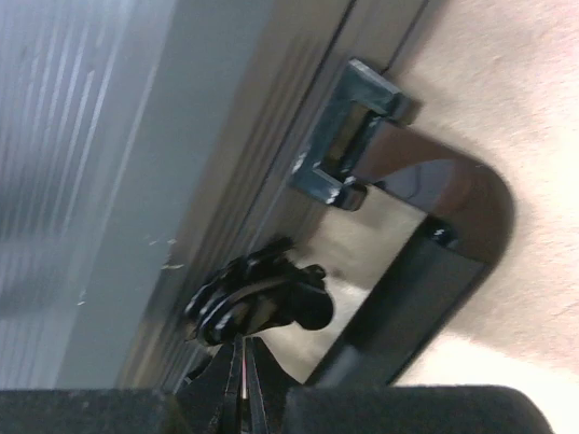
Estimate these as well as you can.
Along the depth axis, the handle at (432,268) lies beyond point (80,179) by 0.040 meters.
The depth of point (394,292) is 0.150 meters.
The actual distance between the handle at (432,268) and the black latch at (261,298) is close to 0.052 meters.
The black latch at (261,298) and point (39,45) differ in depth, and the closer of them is point (39,45).
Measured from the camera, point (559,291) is 0.147 meters away.
